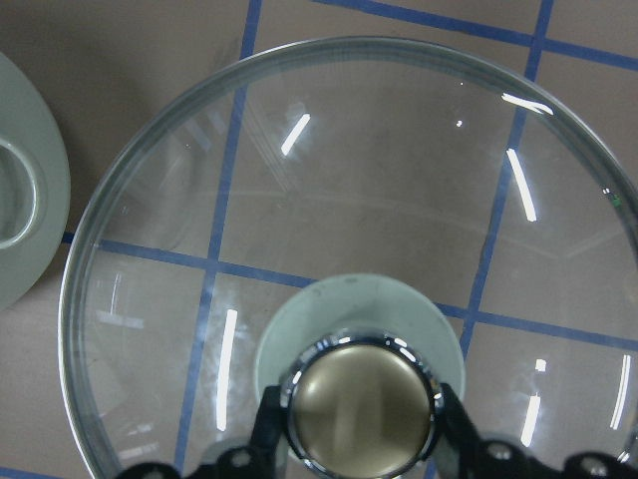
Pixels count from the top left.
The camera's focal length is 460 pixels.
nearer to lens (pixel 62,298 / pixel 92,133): Pixel 62,298.
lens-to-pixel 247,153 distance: 351 mm.
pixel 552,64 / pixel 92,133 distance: 394 mm.
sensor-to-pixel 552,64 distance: 388 mm.
